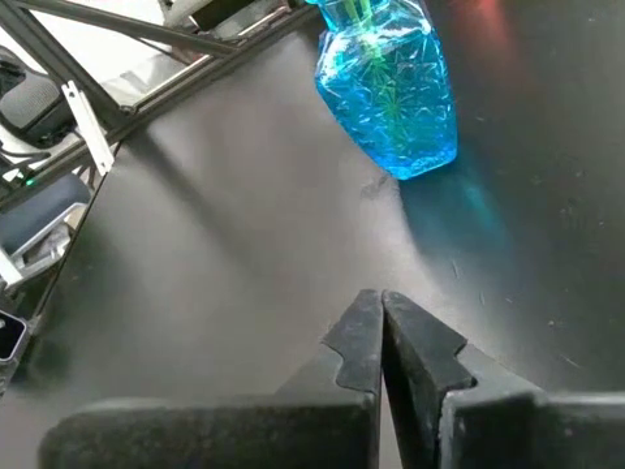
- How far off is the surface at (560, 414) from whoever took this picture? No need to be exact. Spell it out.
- Three centimetres.
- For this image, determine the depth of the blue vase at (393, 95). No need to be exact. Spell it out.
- Twenty-two centimetres.
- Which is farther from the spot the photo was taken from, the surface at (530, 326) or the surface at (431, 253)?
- The surface at (431, 253).
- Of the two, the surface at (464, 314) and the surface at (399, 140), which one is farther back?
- The surface at (399, 140).
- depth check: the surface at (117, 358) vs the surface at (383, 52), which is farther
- The surface at (117, 358).
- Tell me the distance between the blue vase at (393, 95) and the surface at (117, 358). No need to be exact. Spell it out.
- Twenty-six centimetres.
